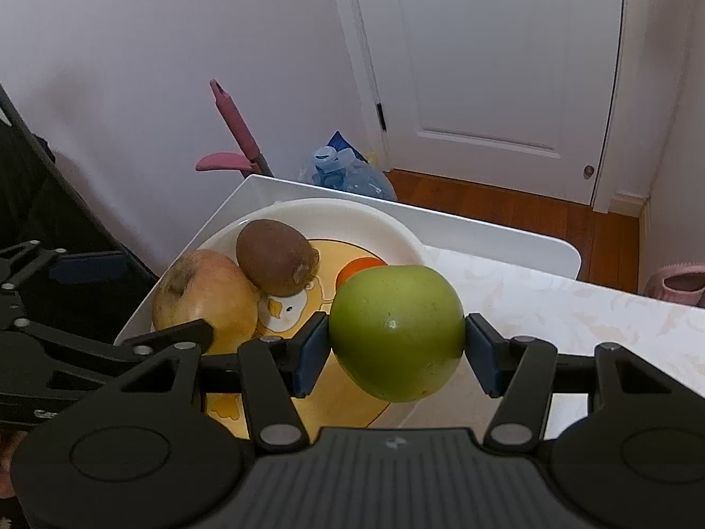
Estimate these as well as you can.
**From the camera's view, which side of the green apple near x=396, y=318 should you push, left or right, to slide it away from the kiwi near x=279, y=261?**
Left.

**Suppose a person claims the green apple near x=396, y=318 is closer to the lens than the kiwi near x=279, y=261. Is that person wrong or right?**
Right.

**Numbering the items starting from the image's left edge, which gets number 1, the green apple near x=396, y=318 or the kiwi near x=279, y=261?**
The kiwi.

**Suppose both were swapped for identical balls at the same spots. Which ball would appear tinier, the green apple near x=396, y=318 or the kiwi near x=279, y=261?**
The kiwi.

